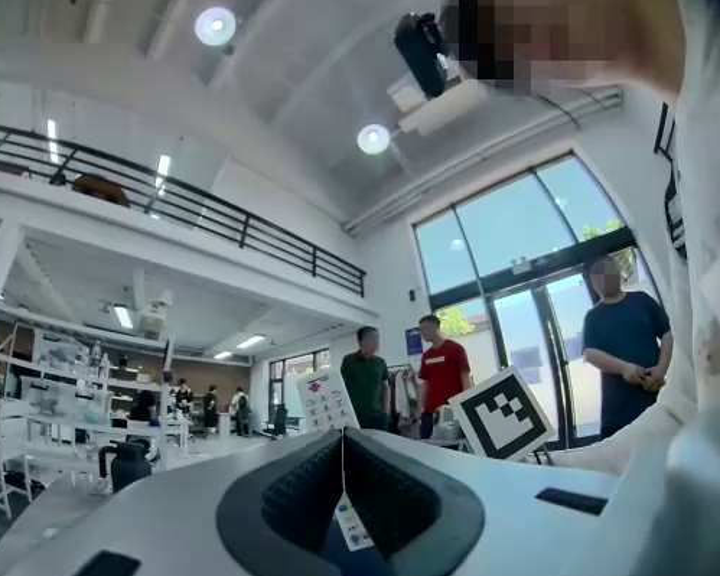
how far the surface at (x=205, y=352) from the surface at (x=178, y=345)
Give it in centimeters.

88.9 cm

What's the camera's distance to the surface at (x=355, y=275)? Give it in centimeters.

485.0 cm

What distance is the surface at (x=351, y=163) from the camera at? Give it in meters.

4.599 m

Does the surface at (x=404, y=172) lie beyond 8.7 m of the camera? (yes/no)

no

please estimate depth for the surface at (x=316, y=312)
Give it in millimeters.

3290 mm

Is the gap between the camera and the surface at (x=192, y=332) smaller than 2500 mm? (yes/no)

no

